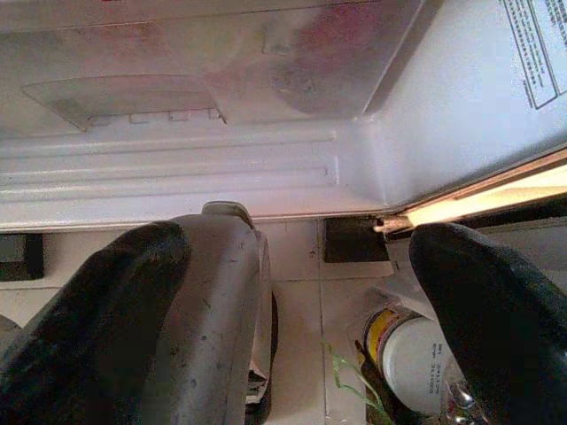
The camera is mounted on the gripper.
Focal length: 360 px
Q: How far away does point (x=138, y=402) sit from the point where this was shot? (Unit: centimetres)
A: 7.4 cm
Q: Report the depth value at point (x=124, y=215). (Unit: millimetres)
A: 459 mm
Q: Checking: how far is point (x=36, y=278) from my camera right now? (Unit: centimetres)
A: 56.0 cm
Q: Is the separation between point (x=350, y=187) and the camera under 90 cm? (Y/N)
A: Y
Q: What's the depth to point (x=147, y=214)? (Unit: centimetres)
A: 45.7 cm
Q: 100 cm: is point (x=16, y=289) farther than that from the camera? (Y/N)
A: N
